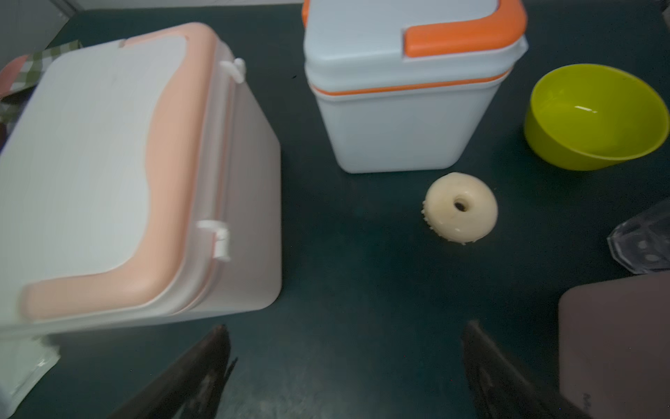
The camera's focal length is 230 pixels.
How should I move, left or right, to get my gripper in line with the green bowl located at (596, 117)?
Right
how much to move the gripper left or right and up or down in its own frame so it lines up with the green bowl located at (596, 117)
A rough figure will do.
29 centimetres right / 5 centimetres up
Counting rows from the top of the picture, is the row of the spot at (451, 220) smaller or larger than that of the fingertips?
Smaller
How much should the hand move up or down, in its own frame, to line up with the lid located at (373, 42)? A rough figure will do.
11 centimetres up
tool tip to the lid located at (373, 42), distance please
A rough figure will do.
About 17 centimetres
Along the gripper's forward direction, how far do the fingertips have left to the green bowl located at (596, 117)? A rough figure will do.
About 22 centimetres
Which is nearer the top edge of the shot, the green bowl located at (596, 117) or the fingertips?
The green bowl located at (596, 117)
